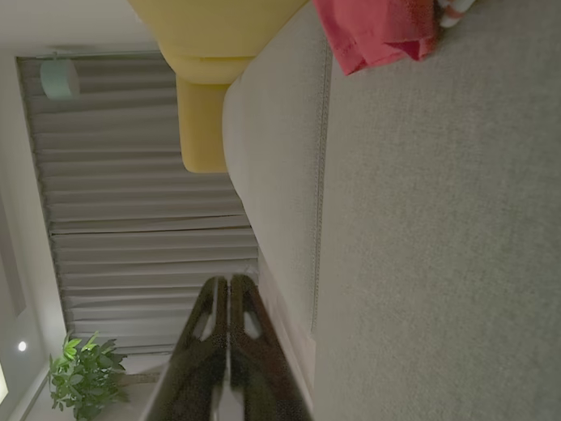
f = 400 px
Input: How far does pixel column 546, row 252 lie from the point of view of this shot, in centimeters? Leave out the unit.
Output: 14.5
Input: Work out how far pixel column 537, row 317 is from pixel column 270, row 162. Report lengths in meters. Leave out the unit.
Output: 0.674
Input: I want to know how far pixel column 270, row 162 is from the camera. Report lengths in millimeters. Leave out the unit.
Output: 799
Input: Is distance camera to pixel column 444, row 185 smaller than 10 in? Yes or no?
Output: yes
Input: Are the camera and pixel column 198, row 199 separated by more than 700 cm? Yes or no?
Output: no
